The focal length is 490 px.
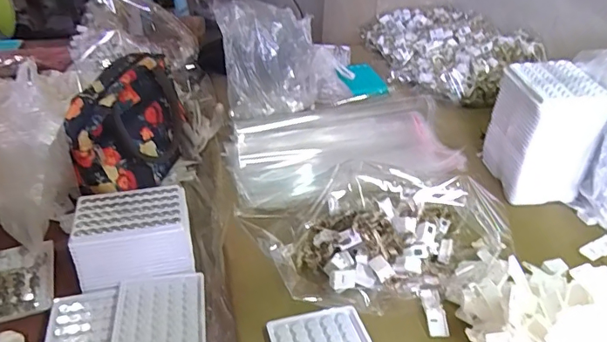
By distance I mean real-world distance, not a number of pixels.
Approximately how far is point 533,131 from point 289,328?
39.6 cm

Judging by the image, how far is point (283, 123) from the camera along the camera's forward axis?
0.78 m

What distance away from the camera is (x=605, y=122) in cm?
60.0

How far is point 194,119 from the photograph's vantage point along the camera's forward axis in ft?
2.67

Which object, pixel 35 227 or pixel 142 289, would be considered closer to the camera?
pixel 142 289

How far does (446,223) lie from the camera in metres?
0.61

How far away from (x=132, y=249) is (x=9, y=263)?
0.616 ft

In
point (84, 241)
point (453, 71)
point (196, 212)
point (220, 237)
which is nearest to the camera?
point (84, 241)

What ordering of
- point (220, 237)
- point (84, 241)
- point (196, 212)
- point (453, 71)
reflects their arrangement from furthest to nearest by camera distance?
point (453, 71)
point (196, 212)
point (220, 237)
point (84, 241)

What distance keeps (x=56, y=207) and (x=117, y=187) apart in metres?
0.12

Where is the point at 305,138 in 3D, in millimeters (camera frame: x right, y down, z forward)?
(4, -51, 784)

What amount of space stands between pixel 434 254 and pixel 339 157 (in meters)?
0.26

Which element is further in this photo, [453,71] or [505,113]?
[453,71]

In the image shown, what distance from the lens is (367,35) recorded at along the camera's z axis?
118.1 cm

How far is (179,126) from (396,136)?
0.35 metres

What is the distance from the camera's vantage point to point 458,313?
0.49m

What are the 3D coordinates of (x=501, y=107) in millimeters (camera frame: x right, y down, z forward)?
(284, -90, 706)

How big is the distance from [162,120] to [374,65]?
0.54 meters

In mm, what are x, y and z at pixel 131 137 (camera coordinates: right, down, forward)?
(-237, -45, 678)

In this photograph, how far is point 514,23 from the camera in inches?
41.88

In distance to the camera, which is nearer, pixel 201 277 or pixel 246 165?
pixel 201 277

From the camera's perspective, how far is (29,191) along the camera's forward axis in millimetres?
608

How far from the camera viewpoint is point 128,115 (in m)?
0.69
